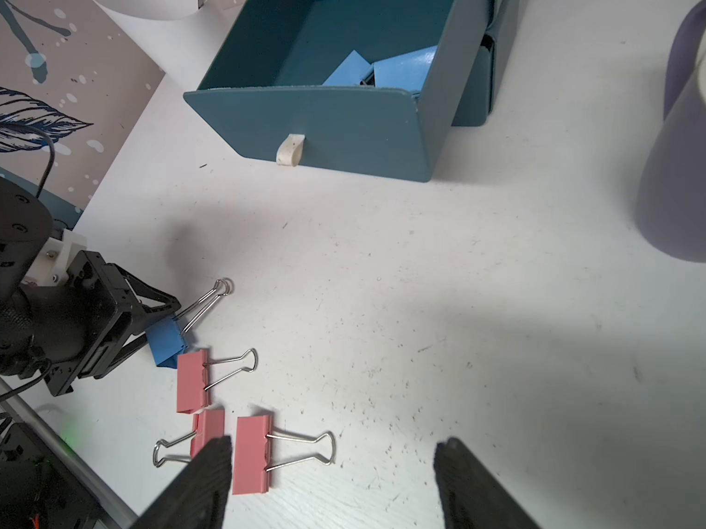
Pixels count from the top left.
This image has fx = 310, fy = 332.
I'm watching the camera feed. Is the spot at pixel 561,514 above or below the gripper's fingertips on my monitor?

Below

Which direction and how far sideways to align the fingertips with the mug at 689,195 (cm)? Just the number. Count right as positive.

17.9

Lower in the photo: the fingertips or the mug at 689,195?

The fingertips

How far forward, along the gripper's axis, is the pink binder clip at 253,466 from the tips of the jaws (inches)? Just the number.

3.6

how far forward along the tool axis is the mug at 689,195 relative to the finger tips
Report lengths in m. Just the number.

0.095

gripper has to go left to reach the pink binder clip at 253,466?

Yes

